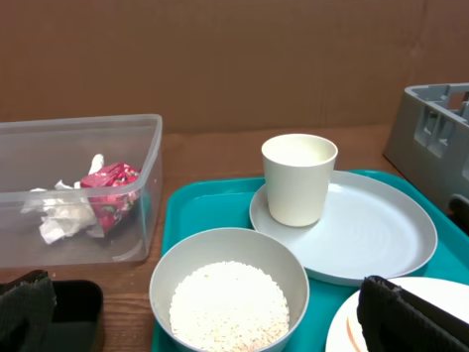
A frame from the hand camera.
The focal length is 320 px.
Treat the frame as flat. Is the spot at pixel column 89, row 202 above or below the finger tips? Above
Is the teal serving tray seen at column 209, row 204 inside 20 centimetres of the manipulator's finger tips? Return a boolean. False
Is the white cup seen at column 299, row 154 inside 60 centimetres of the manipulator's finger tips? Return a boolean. True
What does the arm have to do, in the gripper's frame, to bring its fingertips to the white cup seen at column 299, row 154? Right by 10.4 centimetres, then down by 6.6 centimetres, then forward by 26.2 centimetres
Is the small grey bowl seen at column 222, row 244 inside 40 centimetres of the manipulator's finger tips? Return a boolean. True
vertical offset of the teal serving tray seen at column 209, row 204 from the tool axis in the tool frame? Down by 14.3 centimetres
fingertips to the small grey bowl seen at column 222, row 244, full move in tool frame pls Right by 1.5 centimetres, then down by 11.9 centimetres, then forward by 17.0 centimetres
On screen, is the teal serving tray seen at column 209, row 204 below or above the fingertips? Above
